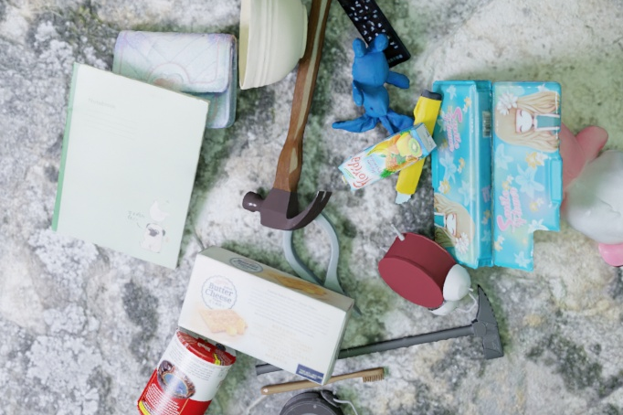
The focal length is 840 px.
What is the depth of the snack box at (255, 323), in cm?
107.3
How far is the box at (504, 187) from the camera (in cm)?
100.7
